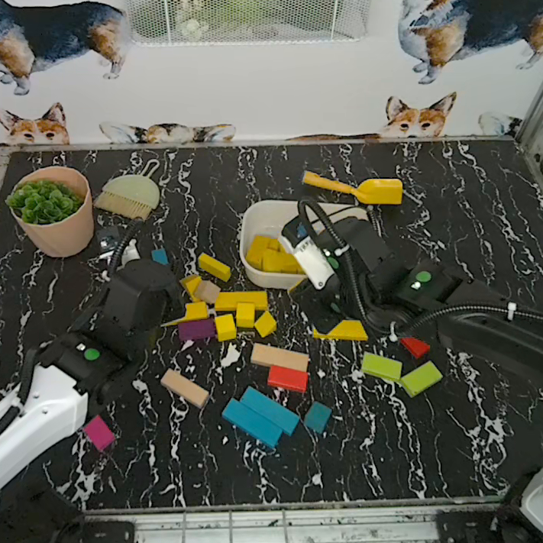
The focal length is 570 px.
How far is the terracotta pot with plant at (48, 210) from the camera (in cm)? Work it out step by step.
Actual size ~ 16.1 cm
Endpoints: (48, 166), (48, 255)
Size in the image = 255 - 166 = 89 px
Depth = focal length * actual size / size in the image = 570 * 16.1 / 89 = 103.1 cm
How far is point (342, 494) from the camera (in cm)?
80.1
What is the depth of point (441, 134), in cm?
129.0
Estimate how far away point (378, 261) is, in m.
0.637
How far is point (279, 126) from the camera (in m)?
1.258
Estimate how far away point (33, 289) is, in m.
1.023
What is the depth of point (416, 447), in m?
0.840
